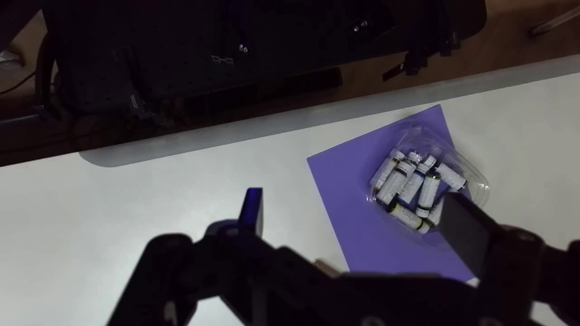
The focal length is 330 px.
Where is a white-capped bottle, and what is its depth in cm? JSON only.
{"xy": [405, 168], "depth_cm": 54.7}
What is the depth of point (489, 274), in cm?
8.9
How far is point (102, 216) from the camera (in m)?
0.53
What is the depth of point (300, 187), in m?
0.57
